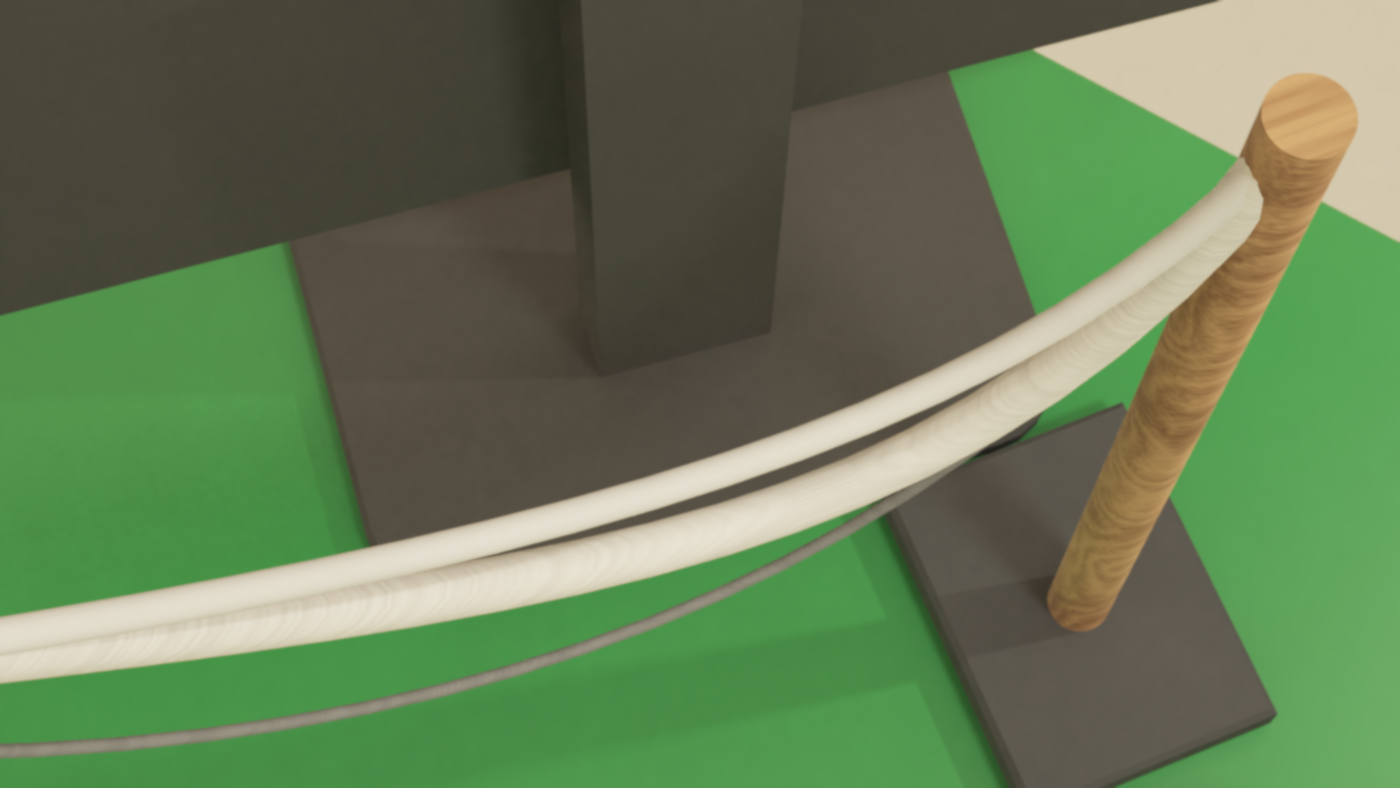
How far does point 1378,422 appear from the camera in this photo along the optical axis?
890mm

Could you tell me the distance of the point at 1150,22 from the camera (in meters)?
1.955

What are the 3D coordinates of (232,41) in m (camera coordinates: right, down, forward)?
(-0.112, -0.085, 0.681)

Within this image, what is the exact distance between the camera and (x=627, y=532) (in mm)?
627

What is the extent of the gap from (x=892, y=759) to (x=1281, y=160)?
1.121ft

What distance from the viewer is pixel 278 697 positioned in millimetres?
854

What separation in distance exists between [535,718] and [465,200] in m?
0.169

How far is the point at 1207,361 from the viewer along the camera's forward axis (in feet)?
2.114

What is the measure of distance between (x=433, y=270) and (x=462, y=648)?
12.1cm

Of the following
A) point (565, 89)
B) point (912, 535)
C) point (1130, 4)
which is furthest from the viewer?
point (912, 535)

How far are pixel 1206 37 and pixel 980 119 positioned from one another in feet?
3.506

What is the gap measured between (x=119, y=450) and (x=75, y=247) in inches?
5.40

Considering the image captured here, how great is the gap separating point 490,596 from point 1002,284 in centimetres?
33.2

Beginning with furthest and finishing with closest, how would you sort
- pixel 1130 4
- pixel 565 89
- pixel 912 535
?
1. pixel 912 535
2. pixel 1130 4
3. pixel 565 89

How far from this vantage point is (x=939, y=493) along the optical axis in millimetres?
864

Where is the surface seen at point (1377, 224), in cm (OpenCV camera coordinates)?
(45.4, -11.4, 190.3)

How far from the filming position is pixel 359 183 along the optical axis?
0.770 meters

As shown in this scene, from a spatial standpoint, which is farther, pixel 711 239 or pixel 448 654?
pixel 448 654

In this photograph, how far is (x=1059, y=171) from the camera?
0.920m

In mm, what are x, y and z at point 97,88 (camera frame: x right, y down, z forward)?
(-145, -74, 683)

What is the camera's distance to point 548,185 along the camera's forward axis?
35.61 inches

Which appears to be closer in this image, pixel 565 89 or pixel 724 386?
pixel 565 89

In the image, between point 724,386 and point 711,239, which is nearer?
point 711,239
